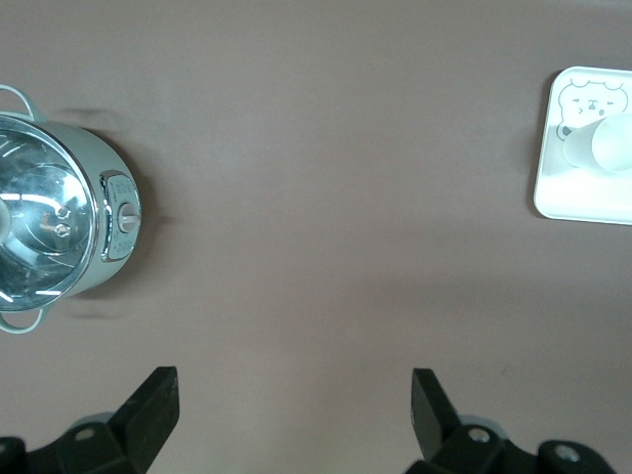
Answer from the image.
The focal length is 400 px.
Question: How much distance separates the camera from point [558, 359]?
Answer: ~634 mm

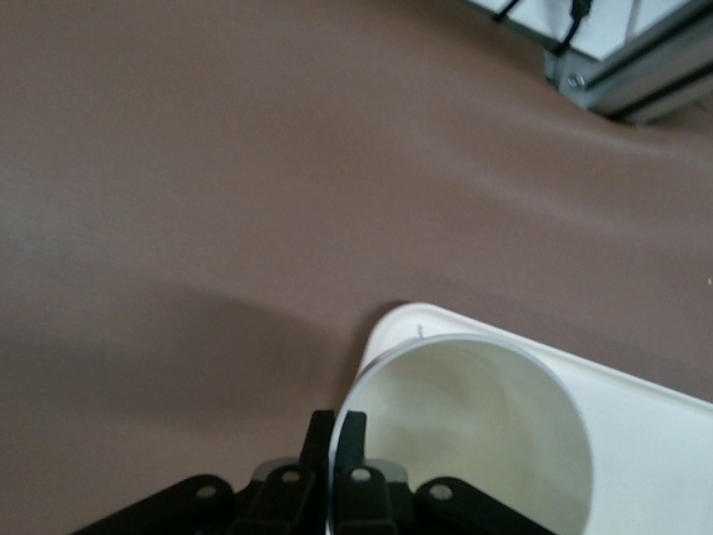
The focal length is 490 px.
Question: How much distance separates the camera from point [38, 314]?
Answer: ~260 mm

